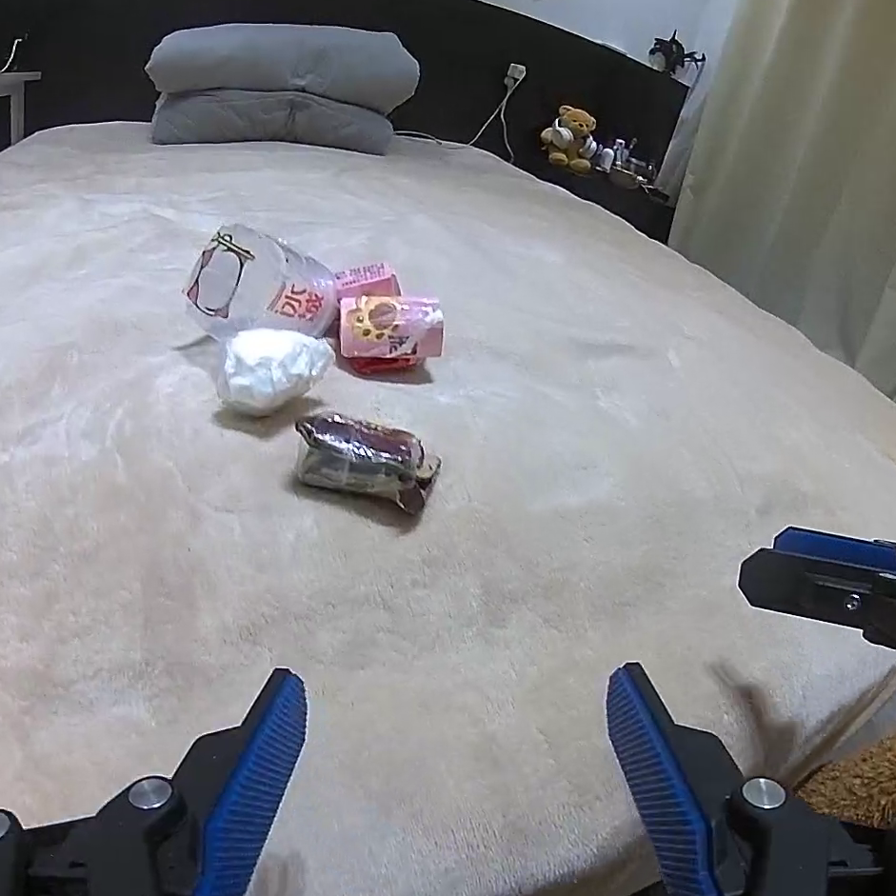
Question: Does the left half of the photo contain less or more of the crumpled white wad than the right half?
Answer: more

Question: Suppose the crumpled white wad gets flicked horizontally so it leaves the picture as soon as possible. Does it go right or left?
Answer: left

